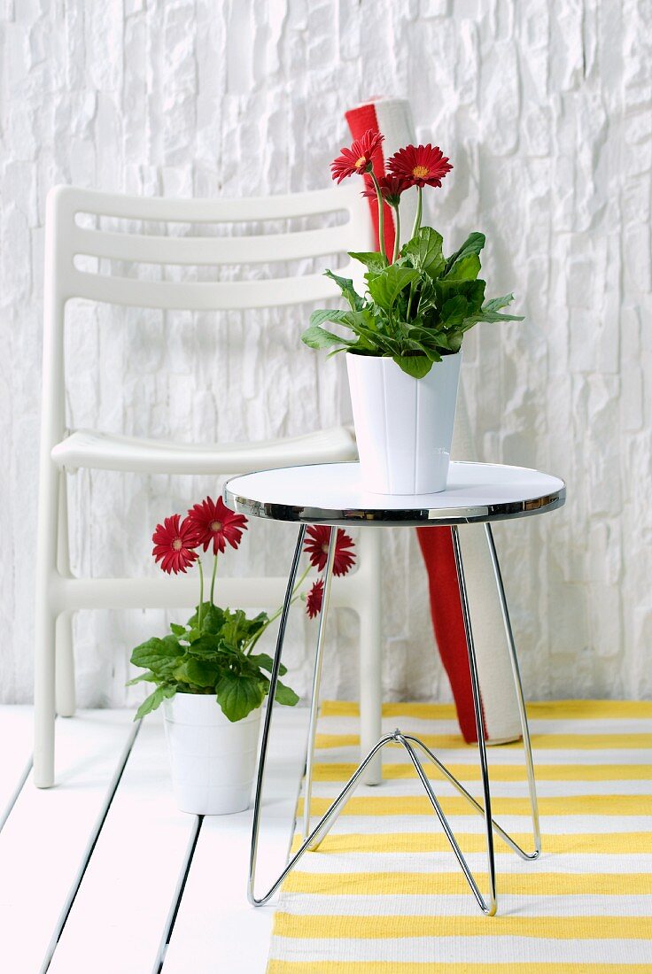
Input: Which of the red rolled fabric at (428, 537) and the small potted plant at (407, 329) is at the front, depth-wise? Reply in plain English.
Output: The small potted plant is closer to the camera.
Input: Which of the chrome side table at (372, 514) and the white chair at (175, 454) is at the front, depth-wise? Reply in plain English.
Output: The chrome side table is closer to the camera.
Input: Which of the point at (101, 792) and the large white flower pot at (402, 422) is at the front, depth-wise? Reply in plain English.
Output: The large white flower pot at (402, 422) is closer to the camera.
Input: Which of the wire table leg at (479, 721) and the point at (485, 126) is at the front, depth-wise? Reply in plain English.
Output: The wire table leg at (479, 721) is closer to the camera.
